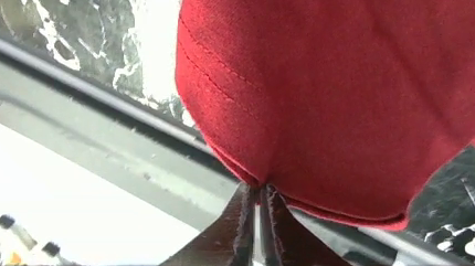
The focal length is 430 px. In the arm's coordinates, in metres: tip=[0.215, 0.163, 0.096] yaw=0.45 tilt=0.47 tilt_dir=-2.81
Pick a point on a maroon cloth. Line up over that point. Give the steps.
Maroon cloth: pixel (386, 17)
Where the gripper would land: (268, 171)
Gap right in the picture ~ 0.020 m
Gap up in the picture ~ 0.035 m
Picture right, in the arm's axes = (cos(yaw), sin(yaw)) = (cos(0.45), sin(0.45)) = (0.900, 0.435)
Picture up, in the arm's axes = (-sin(yaw), cos(yaw)) = (-0.435, 0.900)
Move = gap right * picture right + gap up * picture up = 0.020 * (0.900, 0.435) + 0.035 * (-0.435, 0.900) = (0.003, 0.040) m
Goal = tip + move = (0.215, 0.163) + (0.003, 0.040) = (0.218, 0.203) m
Distance to move = sqrt(0.003**2 + 0.040**2) = 0.040 m
Lined up already (within 0.02 m)? 0.040 >= 0.02, so no
